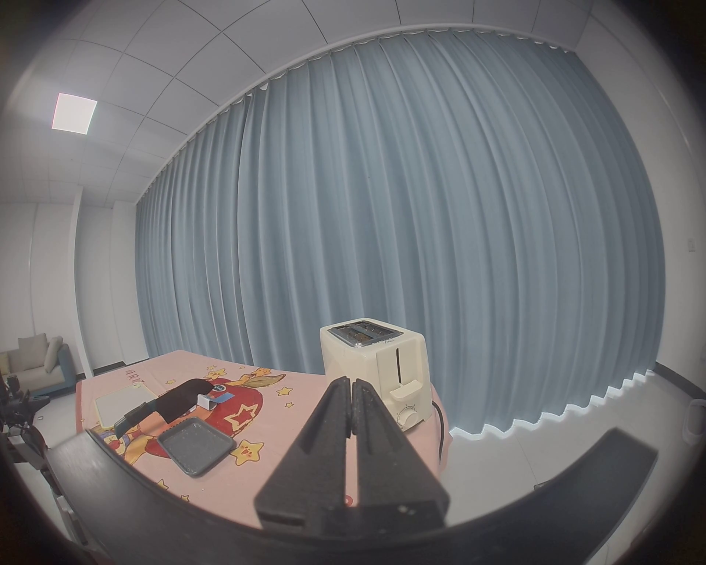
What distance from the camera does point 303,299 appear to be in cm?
106.7

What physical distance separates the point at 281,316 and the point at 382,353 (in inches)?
40.65

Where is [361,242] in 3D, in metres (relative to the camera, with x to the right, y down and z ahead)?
(0.038, -0.201, 0.954)

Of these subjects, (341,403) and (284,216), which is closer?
(341,403)

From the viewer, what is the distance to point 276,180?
110.0cm

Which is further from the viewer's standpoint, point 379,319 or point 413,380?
point 379,319

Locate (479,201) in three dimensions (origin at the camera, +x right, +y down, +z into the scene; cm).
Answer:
(62.0, -39.7, 79.2)

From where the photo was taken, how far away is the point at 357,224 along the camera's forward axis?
0.95 m

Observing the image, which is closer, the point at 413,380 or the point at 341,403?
the point at 341,403

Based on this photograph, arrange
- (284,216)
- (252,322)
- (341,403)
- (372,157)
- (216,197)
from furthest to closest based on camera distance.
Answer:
(216,197), (252,322), (284,216), (372,157), (341,403)

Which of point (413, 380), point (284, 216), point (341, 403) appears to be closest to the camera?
point (341, 403)

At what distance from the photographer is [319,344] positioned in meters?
1.06

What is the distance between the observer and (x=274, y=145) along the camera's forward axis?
3.599ft

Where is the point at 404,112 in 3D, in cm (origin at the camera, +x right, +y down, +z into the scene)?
(29.1, -97.4, 85.0)

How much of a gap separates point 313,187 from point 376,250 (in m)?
0.50

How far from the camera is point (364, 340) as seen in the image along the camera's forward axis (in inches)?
11.91

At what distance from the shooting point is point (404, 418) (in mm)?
242

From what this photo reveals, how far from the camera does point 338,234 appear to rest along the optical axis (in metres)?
1.00

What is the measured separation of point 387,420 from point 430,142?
1174mm

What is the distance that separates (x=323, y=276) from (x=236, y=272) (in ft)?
2.19

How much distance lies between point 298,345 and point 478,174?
1.39 m

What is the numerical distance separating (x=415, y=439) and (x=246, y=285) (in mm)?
1245

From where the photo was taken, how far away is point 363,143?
95.6 cm
